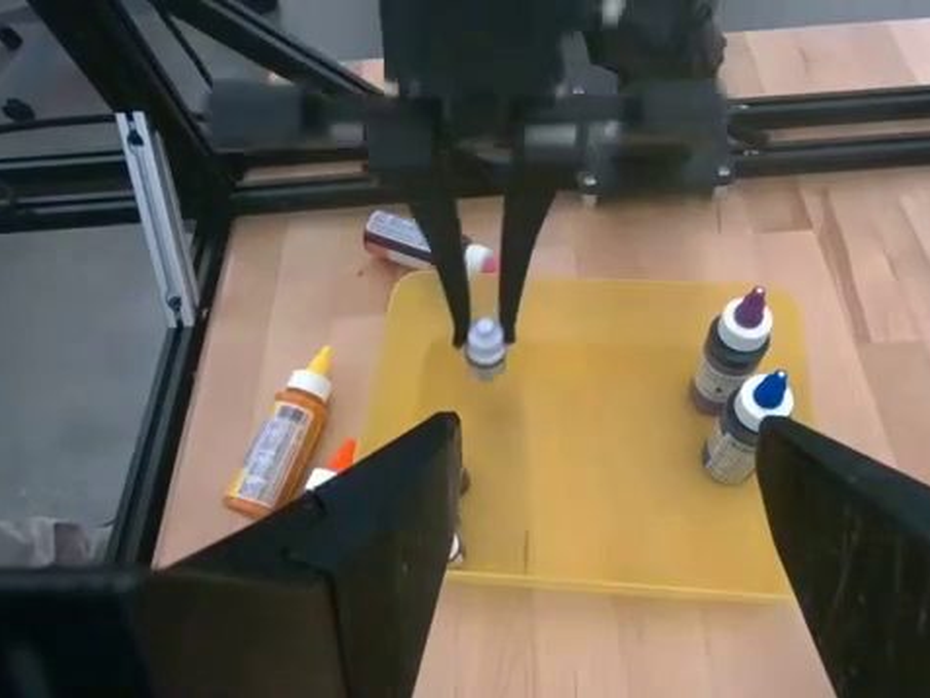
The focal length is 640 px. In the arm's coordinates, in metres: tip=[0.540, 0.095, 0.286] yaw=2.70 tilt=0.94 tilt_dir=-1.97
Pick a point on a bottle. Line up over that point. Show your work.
Bottle: at (268, 480)
Where the gripper would land: (604, 666)
Error right in the image ≈ -0.198 m
Error up in the image ≈ 0.097 m
Image right, in the arm's axes = (cos(yaw), sin(yaw)) = (cos(2.70), sin(2.70)) = (-0.904, 0.427)
Image up, in the arm's axes = (-sin(yaw), cos(yaw)) = (-0.427, -0.904)
Move = error right · image right + error up · image up = -0.198 · (-0.904, 0.427) + 0.097 · (-0.427, -0.904) = (0.138, -0.172) m
Goal = tip + move = (0.540, 0.095) + (0.138, -0.172) = (0.678, -0.077) m
Distance to move = √(0.138² + (-0.172)²) = 0.221 m
Lined up to begin with (within 0.02 m)? 0.221 ≥ 0.02, so no
